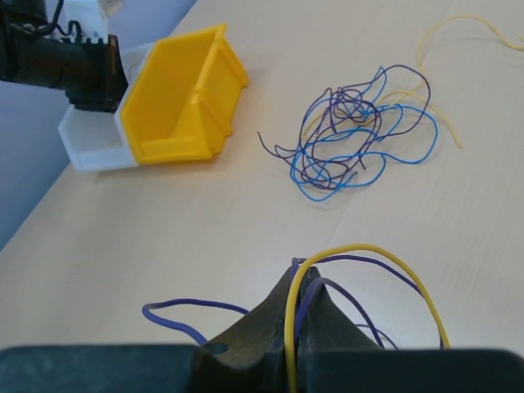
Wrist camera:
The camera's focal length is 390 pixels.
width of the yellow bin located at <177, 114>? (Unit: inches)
7 inches.

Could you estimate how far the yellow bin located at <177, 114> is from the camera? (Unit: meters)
0.57 meters.

